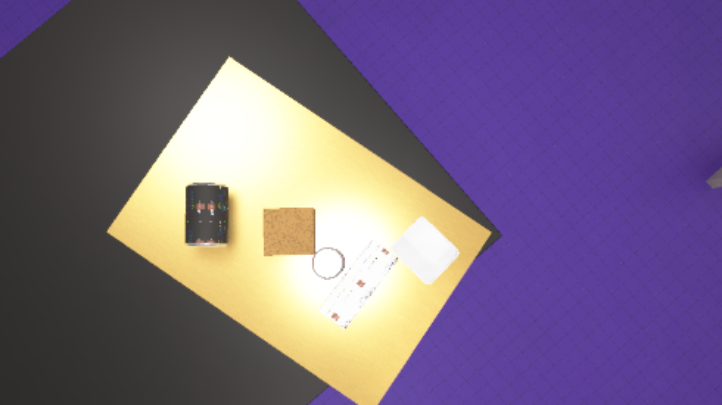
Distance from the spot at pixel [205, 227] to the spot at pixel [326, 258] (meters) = 0.225
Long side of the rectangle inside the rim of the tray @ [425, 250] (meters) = 0.095
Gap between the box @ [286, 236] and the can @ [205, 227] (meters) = 0.063
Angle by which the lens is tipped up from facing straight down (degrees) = 5
